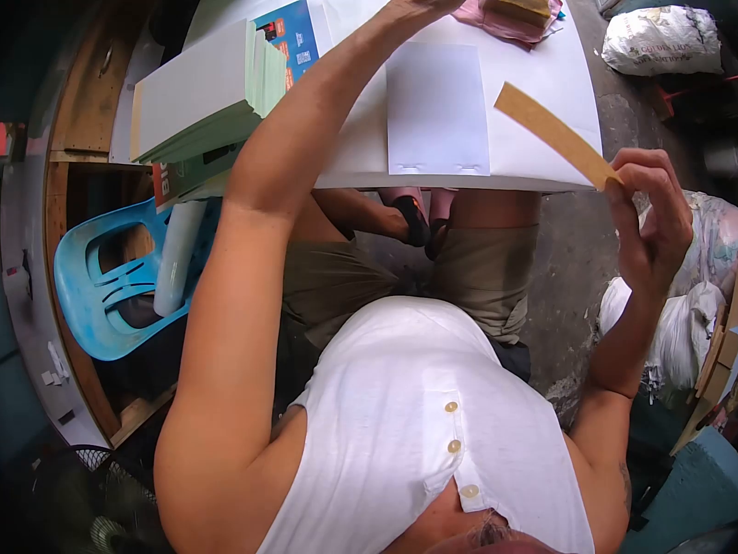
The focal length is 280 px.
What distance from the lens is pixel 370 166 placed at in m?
0.285

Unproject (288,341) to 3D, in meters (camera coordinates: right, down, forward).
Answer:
(-0.345, 0.276, 1.153)

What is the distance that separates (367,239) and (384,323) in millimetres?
701

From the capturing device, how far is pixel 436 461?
0.173 metres

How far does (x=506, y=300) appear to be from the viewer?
42.8cm

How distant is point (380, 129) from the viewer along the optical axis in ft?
0.877

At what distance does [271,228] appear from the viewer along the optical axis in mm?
225

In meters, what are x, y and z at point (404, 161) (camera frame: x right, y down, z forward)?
(0.035, -0.117, 0.269)

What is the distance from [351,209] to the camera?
589 mm

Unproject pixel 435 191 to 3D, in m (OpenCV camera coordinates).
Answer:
(0.176, -0.228, 0.720)

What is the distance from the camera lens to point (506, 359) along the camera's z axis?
0.428m

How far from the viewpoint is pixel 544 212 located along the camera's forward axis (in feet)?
3.125

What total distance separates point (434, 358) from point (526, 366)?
0.260 meters

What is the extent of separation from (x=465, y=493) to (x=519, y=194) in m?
0.375

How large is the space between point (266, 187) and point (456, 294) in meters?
0.360

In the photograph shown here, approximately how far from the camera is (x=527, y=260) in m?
0.405
